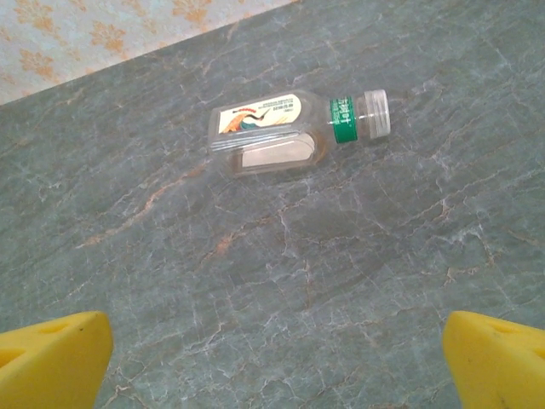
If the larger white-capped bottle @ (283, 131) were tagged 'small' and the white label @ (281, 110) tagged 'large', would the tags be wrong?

yes

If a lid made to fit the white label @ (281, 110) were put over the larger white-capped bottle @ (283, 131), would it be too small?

yes

